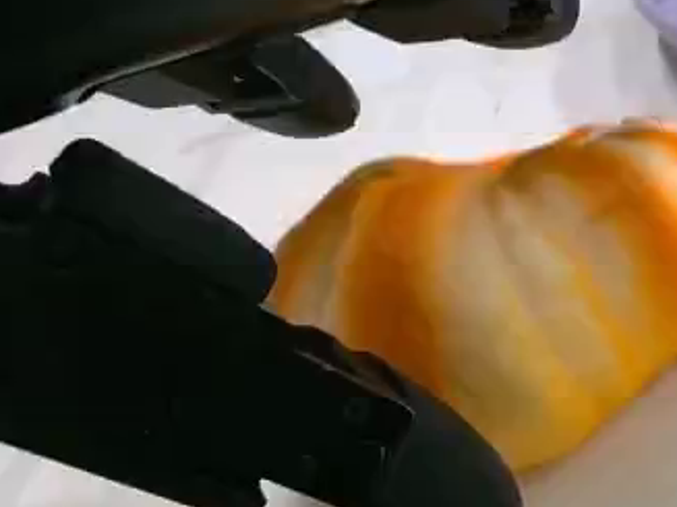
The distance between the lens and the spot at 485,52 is 31.0 cm.
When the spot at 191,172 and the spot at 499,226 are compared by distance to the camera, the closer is the spot at 499,226.
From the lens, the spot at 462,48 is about 32.2 cm away.
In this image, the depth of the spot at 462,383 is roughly 14.0 cm.
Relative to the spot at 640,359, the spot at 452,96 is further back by 15.1 cm.
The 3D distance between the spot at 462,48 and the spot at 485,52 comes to 1.5 cm.
